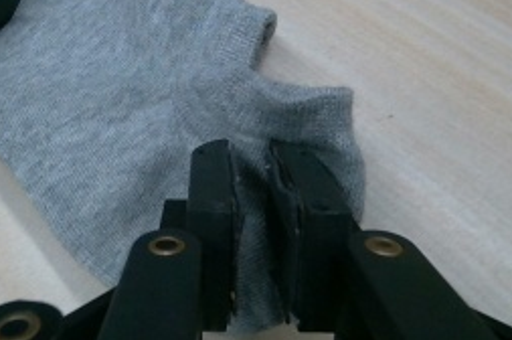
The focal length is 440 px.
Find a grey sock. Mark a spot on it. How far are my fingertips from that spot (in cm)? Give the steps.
Where the fingertips would meet: at (244, 175), depth ≈ 11.2 cm
Grey sock: at (114, 79), depth ≈ 12.6 cm
Ahead = object depth - fingertip depth = 12.6 - 11.2 = 1.4 cm
Right of the fingertips ≈ -3.6 cm
Down from the fingertips ≈ -2.6 cm
Straight-line distance = √(ahead² + right² + down²) = √(1.4² + (-3.6)² + (-2.6)²) = 4.7 cm
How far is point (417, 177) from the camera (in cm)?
11.7
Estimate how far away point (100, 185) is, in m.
0.103
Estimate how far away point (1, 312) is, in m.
0.059
